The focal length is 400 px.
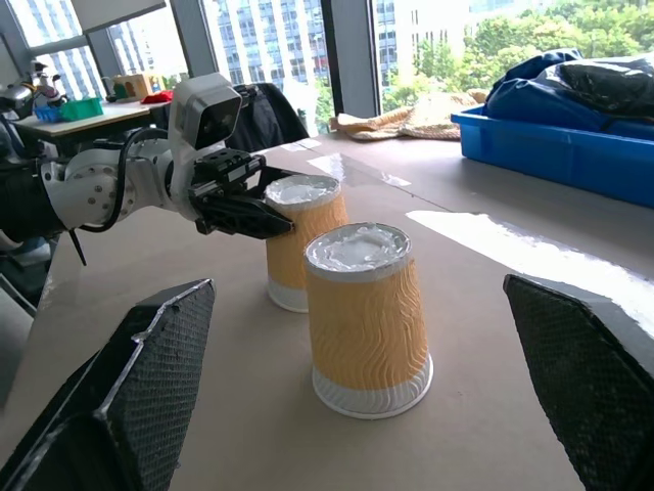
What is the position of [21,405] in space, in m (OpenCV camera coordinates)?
(-0.206, 0.110, 0.275)

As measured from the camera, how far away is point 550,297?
8.1cm

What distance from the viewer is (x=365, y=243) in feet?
0.714

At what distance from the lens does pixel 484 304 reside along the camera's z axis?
10.90 inches

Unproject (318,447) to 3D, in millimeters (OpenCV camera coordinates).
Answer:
(-2, 103, 204)

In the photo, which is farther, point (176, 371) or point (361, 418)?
point (361, 418)

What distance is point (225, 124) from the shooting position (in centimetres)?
30.9

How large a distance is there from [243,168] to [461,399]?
0.227 metres

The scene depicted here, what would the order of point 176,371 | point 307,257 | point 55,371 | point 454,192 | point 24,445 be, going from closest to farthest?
point 24,445 → point 176,371 → point 307,257 → point 55,371 → point 454,192

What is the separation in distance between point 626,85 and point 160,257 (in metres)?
0.501

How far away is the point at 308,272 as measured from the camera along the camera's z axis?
214mm

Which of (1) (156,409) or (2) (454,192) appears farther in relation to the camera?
(2) (454,192)

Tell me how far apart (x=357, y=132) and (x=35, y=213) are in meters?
0.560

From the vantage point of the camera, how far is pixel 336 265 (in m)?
0.203

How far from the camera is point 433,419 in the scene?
0.205 metres

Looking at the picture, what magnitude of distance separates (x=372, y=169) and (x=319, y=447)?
0.437 metres

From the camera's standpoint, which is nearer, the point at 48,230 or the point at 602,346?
the point at 602,346

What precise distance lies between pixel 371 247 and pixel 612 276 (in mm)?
197

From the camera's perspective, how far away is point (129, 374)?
6.3 centimetres

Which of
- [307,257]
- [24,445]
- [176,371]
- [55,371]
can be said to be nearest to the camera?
[24,445]

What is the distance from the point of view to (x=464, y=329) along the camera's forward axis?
257 millimetres

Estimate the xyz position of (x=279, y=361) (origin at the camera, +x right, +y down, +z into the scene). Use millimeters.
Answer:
(-27, 76, 263)

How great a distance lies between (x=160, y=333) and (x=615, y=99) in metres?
0.492
